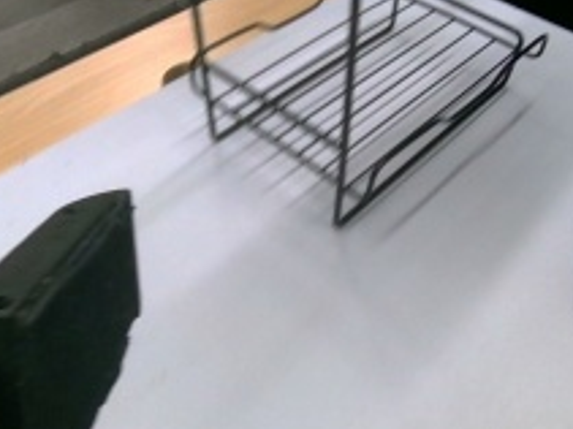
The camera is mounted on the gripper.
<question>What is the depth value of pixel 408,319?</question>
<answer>About 11.9 in.</answer>
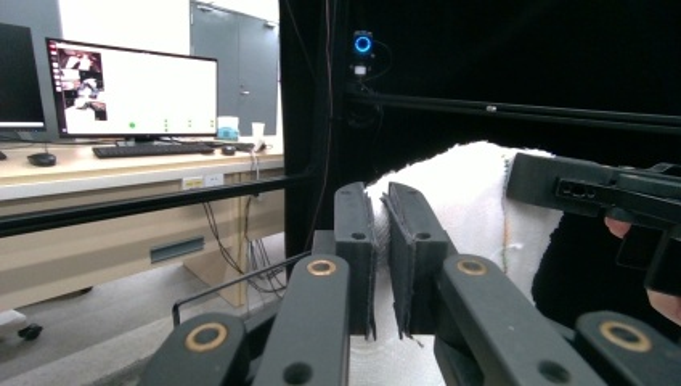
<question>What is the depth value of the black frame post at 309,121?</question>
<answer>About 53.6 in.</answer>
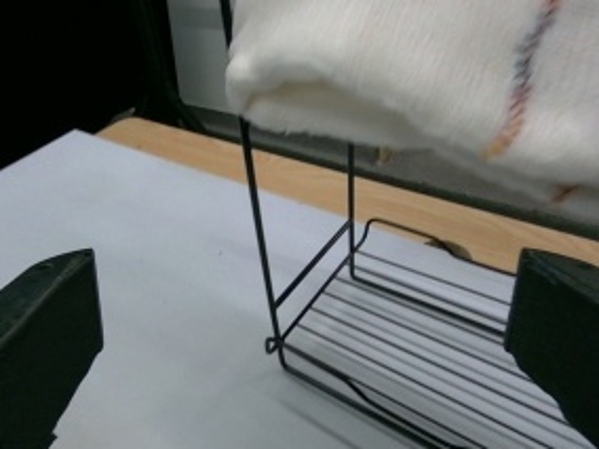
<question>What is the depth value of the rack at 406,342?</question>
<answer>About 13.6 in.</answer>
